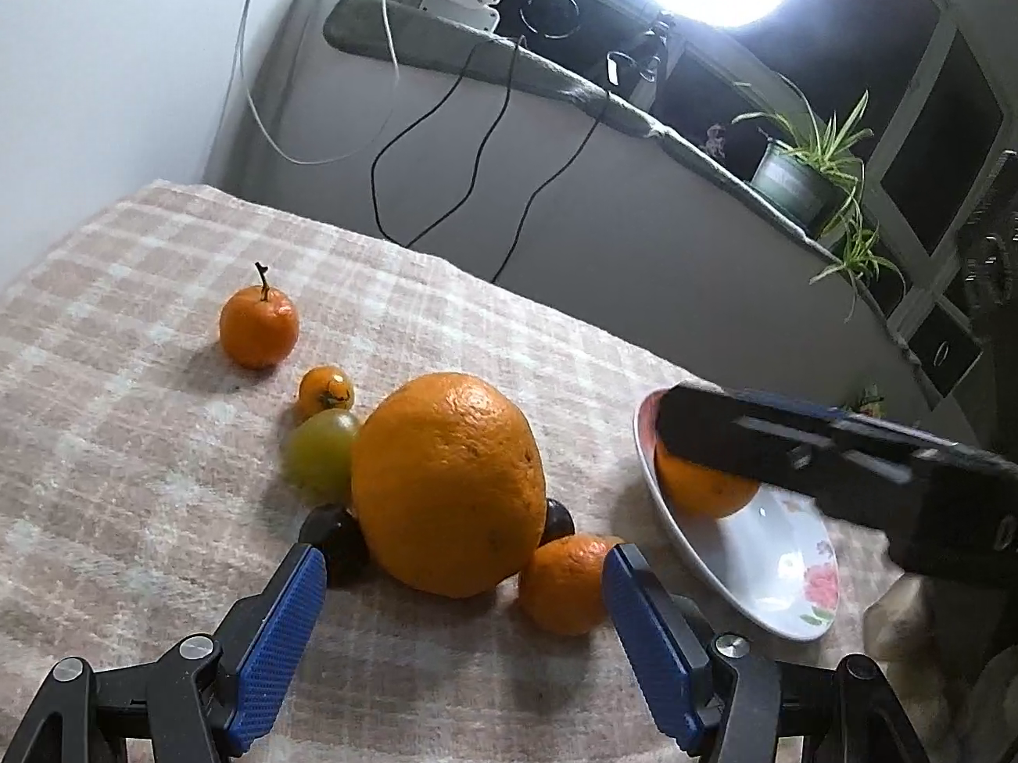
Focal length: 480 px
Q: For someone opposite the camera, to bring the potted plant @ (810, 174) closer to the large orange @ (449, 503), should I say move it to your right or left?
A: right
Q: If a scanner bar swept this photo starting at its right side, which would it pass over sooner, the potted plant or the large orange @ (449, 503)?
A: the potted plant
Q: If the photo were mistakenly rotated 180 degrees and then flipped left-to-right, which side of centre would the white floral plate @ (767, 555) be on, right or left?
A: right
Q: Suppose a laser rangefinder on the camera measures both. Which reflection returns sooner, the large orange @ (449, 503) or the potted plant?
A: the large orange
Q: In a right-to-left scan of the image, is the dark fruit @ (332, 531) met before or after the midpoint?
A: after
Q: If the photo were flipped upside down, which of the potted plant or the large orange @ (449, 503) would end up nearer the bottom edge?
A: the potted plant
